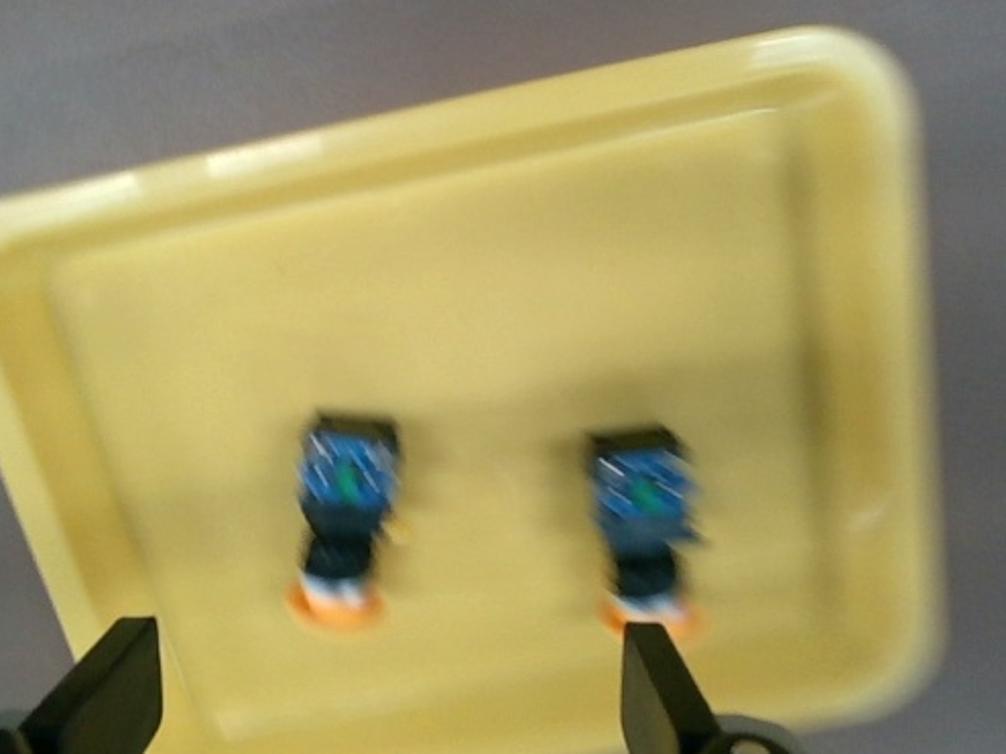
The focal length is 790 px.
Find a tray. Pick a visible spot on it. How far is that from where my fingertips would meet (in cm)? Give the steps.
Where the fingertips would meet: pixel (400, 639), depth ≈ 16.4 cm
Tray: pixel (448, 267), depth ≈ 29.7 cm
Ahead = object depth - fingertip depth = 29.7 - 16.4 = 13.3 cm
Right of the fingertips ≈ 0.9 cm
Down from the fingertips ≈ -9.2 cm
Straight-line distance = sqrt(ahead^2 + right^2 + down^2) = sqrt(13.3^2 + 0.9^2 + (-9.2)^2) = 16.2 cm
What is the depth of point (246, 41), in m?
0.275
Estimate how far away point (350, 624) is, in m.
0.305
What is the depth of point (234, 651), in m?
0.342
